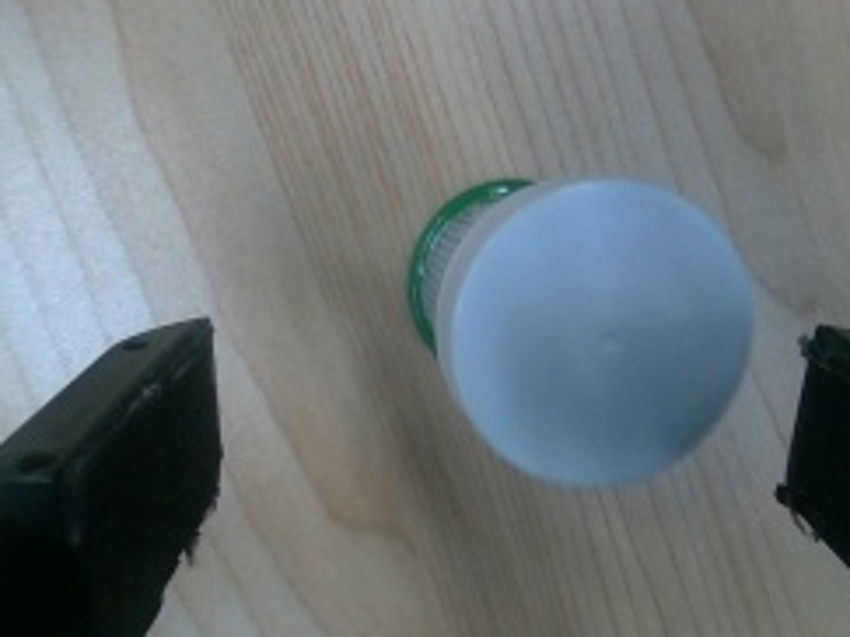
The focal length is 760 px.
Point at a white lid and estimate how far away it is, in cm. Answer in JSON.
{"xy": [592, 306], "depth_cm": 9.2}
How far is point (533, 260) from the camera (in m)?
0.090
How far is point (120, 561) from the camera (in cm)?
7.3
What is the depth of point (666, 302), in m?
0.093
